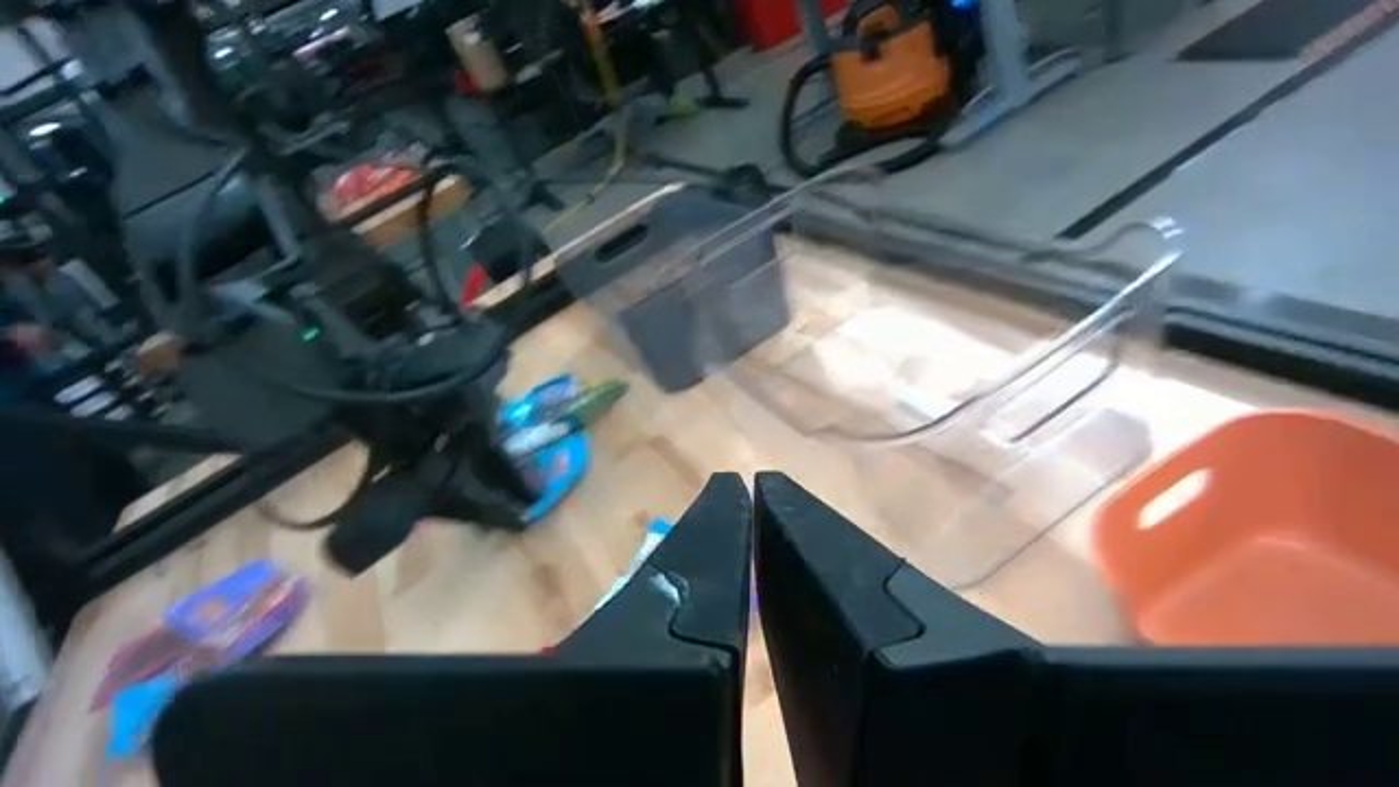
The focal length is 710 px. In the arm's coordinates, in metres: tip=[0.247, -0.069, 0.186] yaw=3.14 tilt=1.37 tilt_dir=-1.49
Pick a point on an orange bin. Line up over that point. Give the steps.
Orange bin: at (1247, 536)
Spot straight below the gripper: below the image
Error right in the image ≈ 0.141 m
Error up in the image ≈ 0.115 m
Image right, in the arm's axes = (cos(yaw), sin(yaw)) = (cos(3.14), sin(3.14)) = (-1.000, 0.002)
Image up, in the arm's axes = (-sin(yaw), cos(yaw)) = (-0.002, -1.000)
Move = error right × image right + error up × image up = 0.141 × (-1.000, 0.002) + 0.115 × (-0.002, -1.000) = (-0.141, -0.115) m
New position = tip + move = (0.247, -0.069) + (-0.141, -0.115) = (0.106, -0.184) m
Length of the move = √((-0.141)² + (-0.115)²) = 0.182 m
Lined up before moving (within 0.02 m)? 0.182 ≥ 0.02, so no
